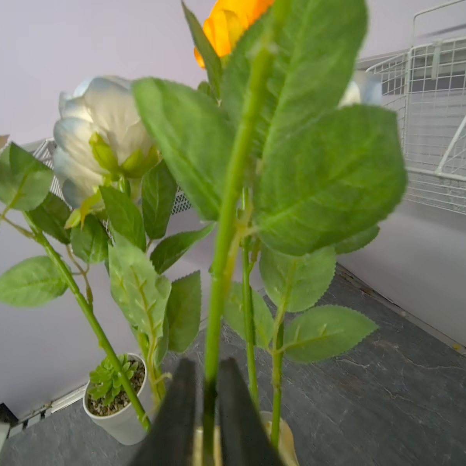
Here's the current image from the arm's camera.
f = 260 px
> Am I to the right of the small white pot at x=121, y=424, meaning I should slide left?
yes
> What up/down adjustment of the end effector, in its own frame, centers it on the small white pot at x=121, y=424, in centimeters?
27.9 down
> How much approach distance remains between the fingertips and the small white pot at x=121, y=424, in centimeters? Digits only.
13.4
